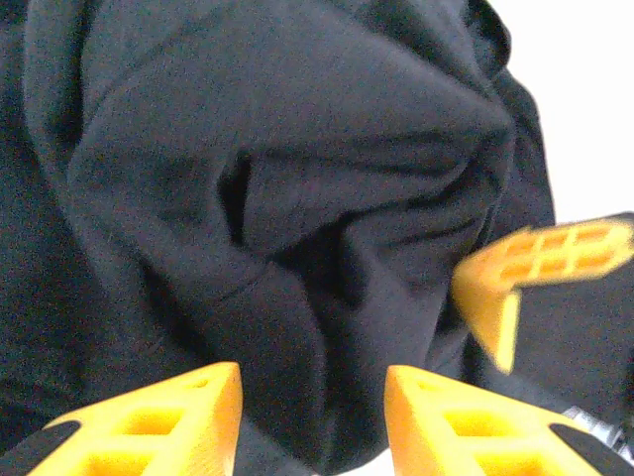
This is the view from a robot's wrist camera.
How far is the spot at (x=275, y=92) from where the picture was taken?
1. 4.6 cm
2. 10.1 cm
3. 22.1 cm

2.

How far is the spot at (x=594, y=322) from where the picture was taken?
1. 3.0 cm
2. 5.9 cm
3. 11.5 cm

3.

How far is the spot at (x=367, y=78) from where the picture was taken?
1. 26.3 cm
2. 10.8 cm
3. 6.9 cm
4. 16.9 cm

2.

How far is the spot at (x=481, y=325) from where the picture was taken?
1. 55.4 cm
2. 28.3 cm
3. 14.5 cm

3.

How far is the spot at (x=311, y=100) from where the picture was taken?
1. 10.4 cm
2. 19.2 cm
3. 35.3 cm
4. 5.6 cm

1.

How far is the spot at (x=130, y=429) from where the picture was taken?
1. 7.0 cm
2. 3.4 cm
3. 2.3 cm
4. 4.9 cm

1.

